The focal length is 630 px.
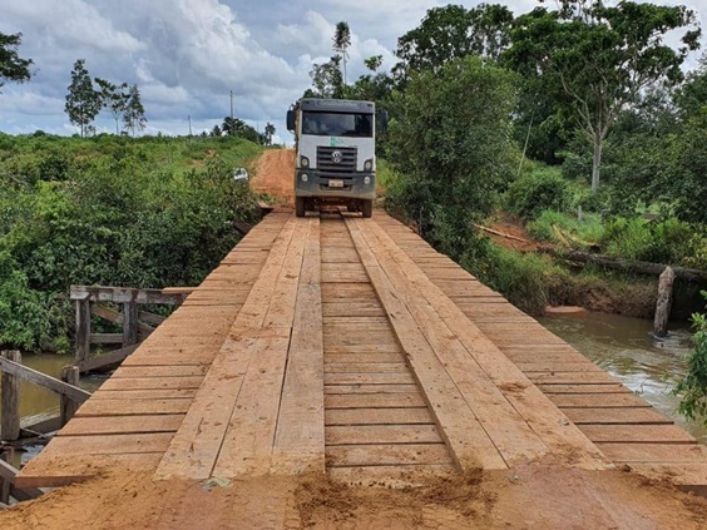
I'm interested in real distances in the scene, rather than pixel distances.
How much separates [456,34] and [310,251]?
3831 cm

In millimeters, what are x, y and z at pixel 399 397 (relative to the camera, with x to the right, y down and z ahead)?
(214, 622, 2954)

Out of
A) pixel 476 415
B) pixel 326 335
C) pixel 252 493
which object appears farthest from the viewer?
pixel 326 335

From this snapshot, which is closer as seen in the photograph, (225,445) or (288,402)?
(225,445)

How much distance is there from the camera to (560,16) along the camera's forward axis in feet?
72.4

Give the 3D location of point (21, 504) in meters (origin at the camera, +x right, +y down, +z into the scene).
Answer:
(-1.09, 0.79, 2.08)

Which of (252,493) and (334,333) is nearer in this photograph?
(252,493)

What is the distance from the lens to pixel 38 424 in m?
7.07

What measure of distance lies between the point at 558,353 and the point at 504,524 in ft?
6.56

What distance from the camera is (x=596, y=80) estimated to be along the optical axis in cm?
2144

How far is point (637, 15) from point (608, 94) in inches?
108

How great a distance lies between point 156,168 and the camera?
905 inches

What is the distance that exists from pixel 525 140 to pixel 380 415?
3417cm

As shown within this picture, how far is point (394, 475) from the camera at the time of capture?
2196 mm

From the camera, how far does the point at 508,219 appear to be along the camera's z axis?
859 inches

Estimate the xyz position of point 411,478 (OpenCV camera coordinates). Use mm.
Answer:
(200, 731, 2166)

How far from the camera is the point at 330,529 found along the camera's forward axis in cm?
184

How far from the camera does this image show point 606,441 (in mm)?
2539

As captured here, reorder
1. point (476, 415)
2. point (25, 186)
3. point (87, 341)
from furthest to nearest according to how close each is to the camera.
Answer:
1. point (25, 186)
2. point (87, 341)
3. point (476, 415)

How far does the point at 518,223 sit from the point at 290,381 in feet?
64.3

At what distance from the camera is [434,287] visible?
18.0ft

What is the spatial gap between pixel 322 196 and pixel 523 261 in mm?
6574

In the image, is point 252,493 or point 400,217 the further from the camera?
point 400,217
